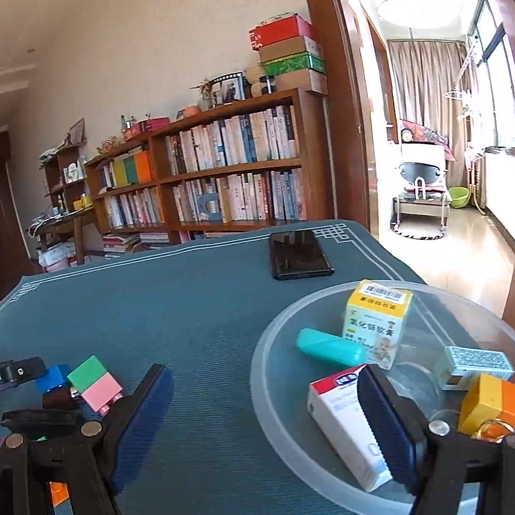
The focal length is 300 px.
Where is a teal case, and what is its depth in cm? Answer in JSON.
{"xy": [330, 347], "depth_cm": 19.5}
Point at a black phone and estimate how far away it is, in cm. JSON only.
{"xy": [302, 253], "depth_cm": 41.5}
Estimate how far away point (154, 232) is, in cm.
153.7
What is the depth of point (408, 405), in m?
0.079
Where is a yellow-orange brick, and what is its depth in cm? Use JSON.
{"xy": [491, 402], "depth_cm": 13.1}
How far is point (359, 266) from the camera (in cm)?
38.0
